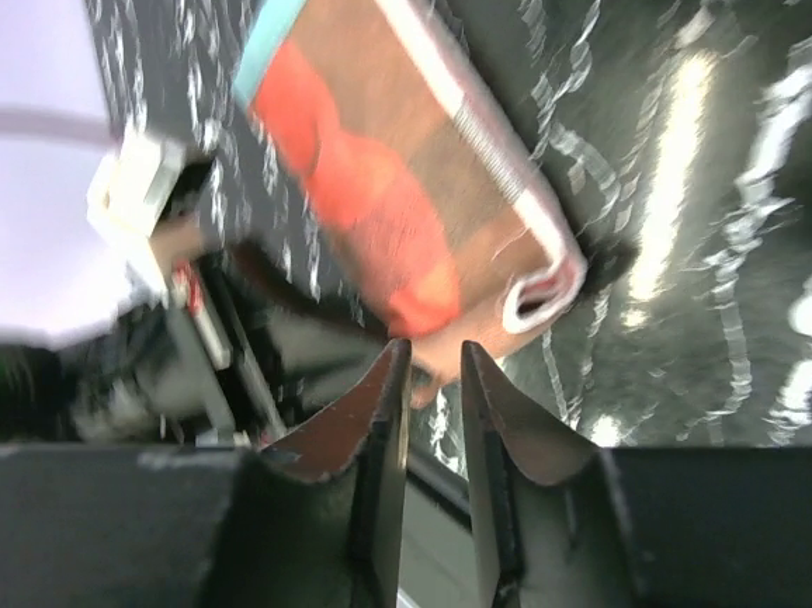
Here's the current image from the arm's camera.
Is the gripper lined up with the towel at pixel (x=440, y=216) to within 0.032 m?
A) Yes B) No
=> B)
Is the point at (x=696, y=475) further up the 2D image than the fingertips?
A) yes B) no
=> B)
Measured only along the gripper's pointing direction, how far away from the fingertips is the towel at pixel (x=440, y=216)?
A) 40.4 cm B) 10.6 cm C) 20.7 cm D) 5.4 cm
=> B)
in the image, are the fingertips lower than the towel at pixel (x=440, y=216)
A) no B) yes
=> B)
